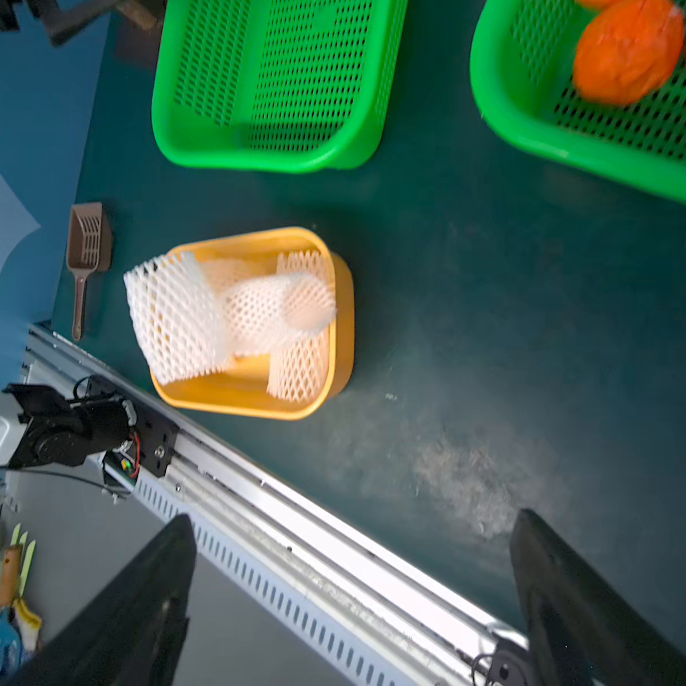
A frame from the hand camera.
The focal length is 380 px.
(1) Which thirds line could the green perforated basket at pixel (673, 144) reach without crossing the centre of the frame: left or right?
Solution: right
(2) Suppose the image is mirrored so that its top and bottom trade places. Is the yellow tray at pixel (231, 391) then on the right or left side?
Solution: left
